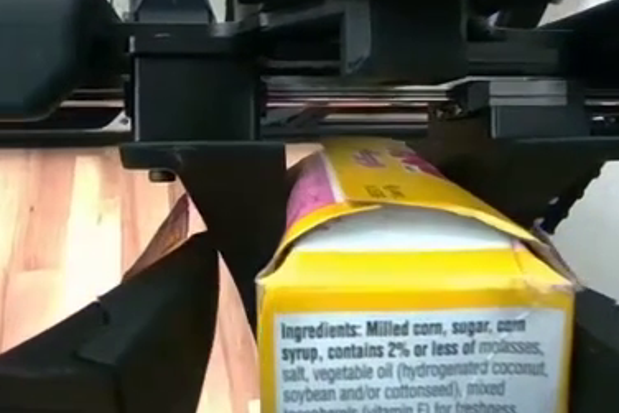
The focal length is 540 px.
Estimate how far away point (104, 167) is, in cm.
52.4
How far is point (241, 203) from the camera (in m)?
0.100
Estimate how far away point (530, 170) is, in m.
0.107
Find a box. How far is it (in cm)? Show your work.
Position in the image: (415, 300)
Edge pixels: (259, 296), (573, 296)
Span in the image = 573 − 259 = 314 px
Real span ≈ 4.0 cm
Depth = focal length × real span / span in the image = 540 × 4.0 / 314 = 6.9 cm
